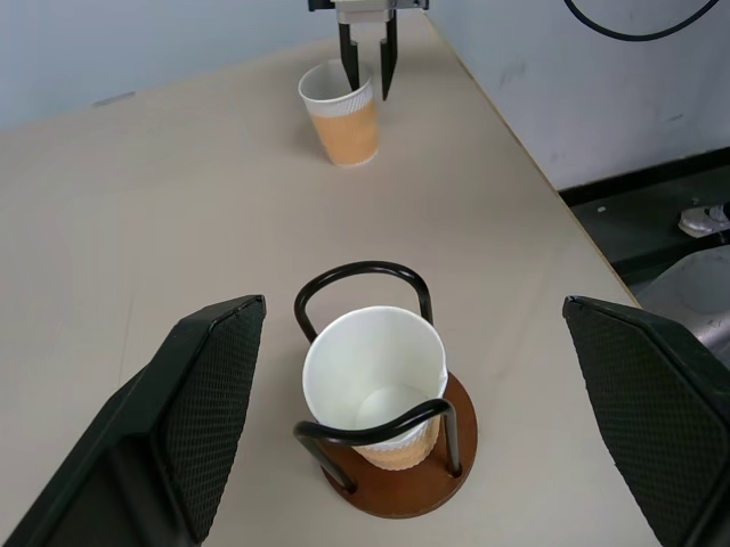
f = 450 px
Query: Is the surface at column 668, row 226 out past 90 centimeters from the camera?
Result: Yes.
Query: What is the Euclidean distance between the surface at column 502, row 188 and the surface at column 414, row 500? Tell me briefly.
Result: Estimated: 26.4 centimeters.
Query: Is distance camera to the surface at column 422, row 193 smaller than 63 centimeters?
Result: Yes.
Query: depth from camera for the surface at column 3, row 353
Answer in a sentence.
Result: It's 38.7 centimeters away.
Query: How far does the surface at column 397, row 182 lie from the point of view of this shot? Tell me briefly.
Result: Close to 41.9 centimeters.
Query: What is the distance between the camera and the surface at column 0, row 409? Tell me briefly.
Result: 35.2 centimeters.
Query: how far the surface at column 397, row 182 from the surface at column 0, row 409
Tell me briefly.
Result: About 37.8 centimeters apart.
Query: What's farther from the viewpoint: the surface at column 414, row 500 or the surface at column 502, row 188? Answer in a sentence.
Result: The surface at column 502, row 188 is the more distant one.
